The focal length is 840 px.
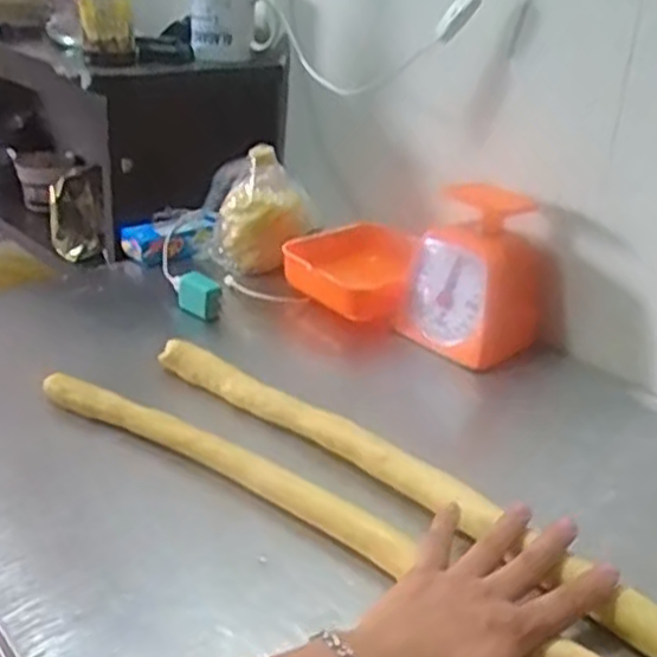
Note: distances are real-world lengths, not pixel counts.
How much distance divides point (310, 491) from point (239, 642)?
0.129 m

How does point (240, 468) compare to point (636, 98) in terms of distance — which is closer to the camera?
point (240, 468)

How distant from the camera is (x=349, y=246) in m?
1.019

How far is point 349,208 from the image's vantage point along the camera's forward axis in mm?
1123

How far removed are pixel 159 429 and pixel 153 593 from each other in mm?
178

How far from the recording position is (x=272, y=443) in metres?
0.711

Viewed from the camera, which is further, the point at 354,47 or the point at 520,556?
the point at 354,47

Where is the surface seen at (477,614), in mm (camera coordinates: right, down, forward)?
(88, 170, 501)

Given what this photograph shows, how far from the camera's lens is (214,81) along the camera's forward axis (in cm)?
108.4

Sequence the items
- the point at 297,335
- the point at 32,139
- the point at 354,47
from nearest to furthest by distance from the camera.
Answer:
the point at 297,335 < the point at 354,47 < the point at 32,139

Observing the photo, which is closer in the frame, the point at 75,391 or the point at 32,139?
the point at 75,391

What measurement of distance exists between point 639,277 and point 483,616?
43.0 cm

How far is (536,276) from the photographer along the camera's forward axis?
84.7cm

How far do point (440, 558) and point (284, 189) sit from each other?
0.551 metres

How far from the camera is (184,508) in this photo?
2.019 feet

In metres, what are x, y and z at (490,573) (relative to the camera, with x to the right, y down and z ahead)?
(0.104, 0.158, 0.544)

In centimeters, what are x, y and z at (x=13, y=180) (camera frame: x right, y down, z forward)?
(-55.6, -26.1, 145.9)

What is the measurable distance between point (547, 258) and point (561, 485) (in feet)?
0.831

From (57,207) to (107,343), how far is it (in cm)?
32.5

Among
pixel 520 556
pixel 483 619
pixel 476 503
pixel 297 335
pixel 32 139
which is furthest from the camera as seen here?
pixel 32 139

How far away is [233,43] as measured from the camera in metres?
1.080

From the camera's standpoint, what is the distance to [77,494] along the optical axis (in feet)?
2.105

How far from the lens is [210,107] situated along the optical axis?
3.599 ft
